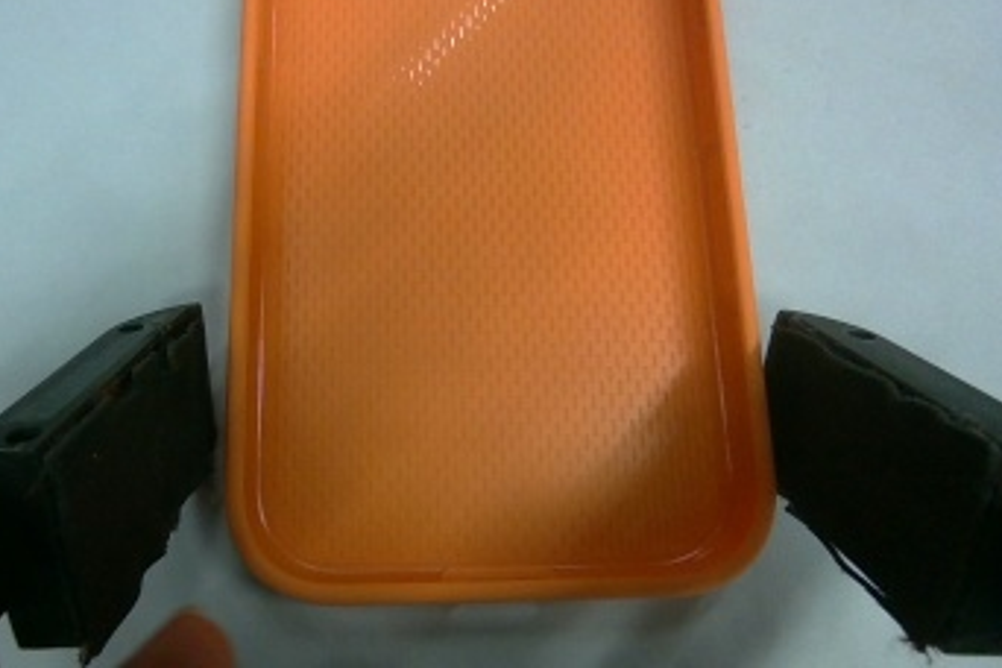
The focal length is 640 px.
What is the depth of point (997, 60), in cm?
11.0
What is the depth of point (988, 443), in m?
0.06
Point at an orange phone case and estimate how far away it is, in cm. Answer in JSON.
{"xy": [502, 303], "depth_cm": 9.3}
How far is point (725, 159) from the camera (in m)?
0.10
